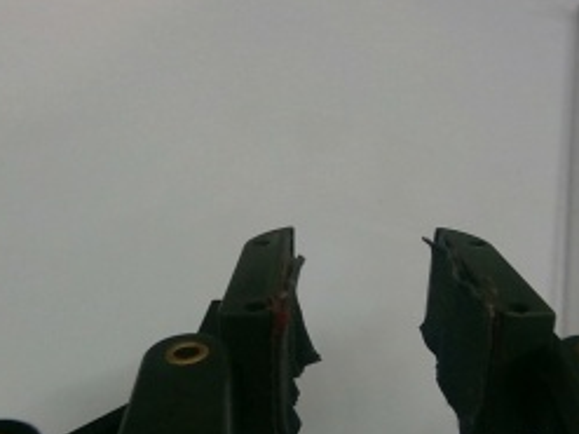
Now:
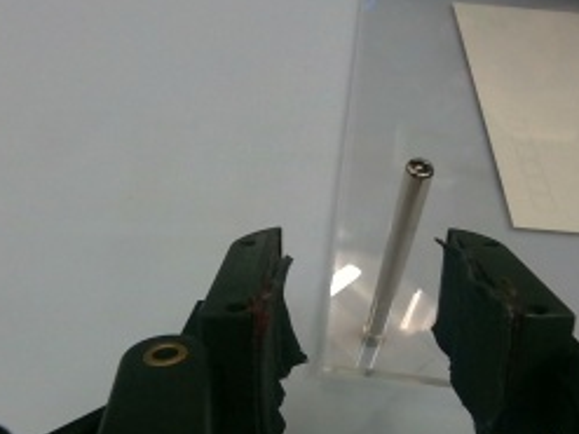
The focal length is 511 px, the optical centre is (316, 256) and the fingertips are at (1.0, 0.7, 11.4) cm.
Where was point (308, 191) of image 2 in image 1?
[534, 233]
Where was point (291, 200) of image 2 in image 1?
[519, 238]
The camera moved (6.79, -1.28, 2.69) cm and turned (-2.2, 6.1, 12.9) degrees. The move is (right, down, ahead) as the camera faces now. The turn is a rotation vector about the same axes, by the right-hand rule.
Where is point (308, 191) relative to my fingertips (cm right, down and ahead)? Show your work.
Same point in image 1: (534, 233)
Lens distortion: small
Corrected for the turn = (534, 233) rotated by (2.2, -6.1, -12.9) degrees = (461, 174)
Parallax in x = 461 − 308 = 153 px
Pixels from centre = 461 − 316 = 145 px
Depth = (focal length × move right − pixels from centre × move ahead) / parallax = (511 × 6.79 − 145 × 2.69) / 153 = (3469.69 − 390.05) / 153 = 3079.64 / 153 = 20.1 cm
Right of the camera = (x − centre x) × depth / focal length = (308 − 316) × 20.1 / 511 = -0.3 cm
Down from the camera = (y − centre y) × depth / focal length = (191 − 256) × 20.1 / 511 = -2.6 cm
Offset = (right, down, depth) − fingertips = (-0.3, -2.6, 20.1) − (1.0, 0.7, 11.4) = (-1.3, -3.3, 8.7) cm
If I closed now, would that point be between the fingertips? no
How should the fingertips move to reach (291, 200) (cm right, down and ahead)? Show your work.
Same point in image 1: (519, 238)
Lens distortion: small
Corrected for the turn = (519, 238) rotated by (2.2, -6.1, -12.9) degrees = (448, 182)
Parallax in x = 448 − 291 = 157 px
Pixels from centre = 448 − 316 = 132 px
Depth = (focal length × move right − pixels from centre × move ahead) / parallax = (511 × 6.79 − 132 × 2.69) / 157 = (3469.69 − 355.08) / 157 = 3114.61 / 157 = 19.8 cm
Right of the camera = (x − centre x) × depth / focal length = (291 − 316) × 19.8 / 511 = -1.0 cm
Down from the camera = (y − centre y) × depth / focal length = (200 − 256) × 19.8 / 511 = -2.2 cm
Offset = (right, down, depth) − fingertips = (-1.0, -2.2, 19.8) − (1.0, 0.7, 11.4) = (-2.0, -2.9, 8.4) cm
If I closed now, would that point be between the fingertips? no
